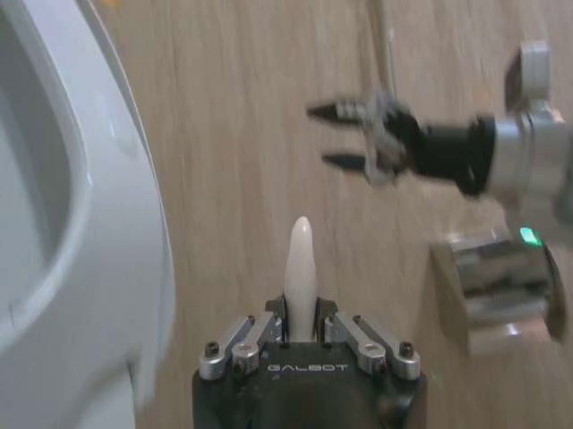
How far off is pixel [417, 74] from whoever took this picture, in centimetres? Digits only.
53.3
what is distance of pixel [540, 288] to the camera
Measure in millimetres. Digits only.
395
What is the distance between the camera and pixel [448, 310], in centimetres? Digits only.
50.2
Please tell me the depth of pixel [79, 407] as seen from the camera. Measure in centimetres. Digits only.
19.1
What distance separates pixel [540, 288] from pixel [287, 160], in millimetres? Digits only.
414
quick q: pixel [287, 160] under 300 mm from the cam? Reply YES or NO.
NO
